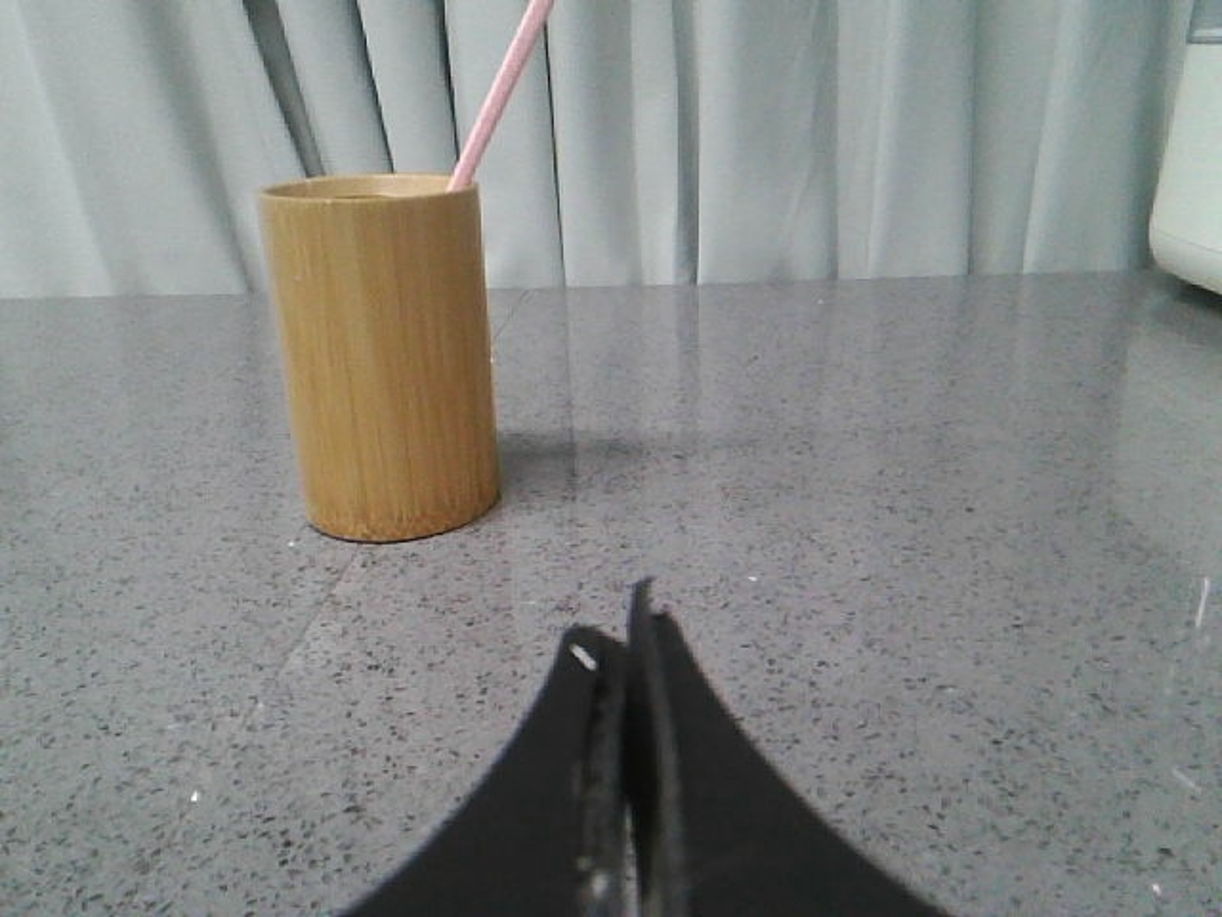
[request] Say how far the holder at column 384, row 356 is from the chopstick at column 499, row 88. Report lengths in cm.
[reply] 10.5 centimeters
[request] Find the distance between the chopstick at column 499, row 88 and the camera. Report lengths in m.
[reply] About 0.339 meters from the camera.
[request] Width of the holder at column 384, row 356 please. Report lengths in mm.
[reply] Maybe 77 millimeters.
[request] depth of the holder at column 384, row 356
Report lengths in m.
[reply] About 0.339 meters from the camera.
